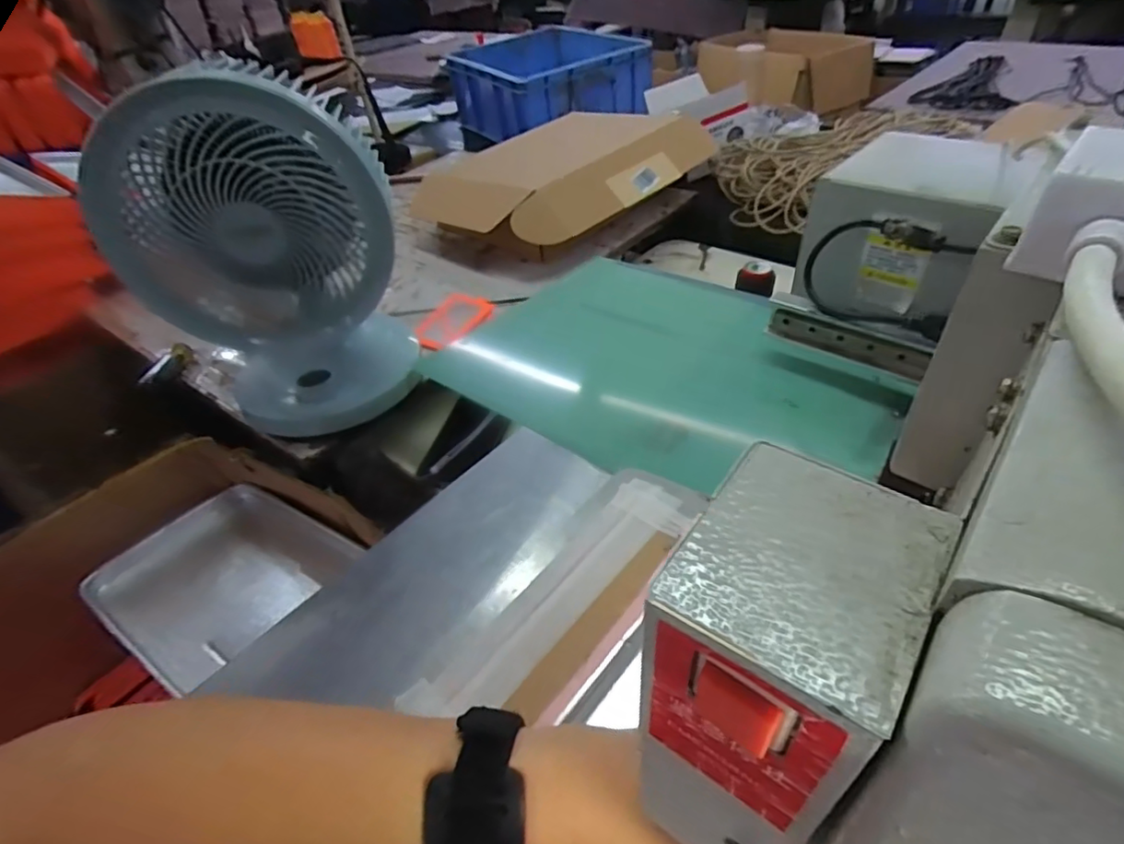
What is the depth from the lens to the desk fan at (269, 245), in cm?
55.3
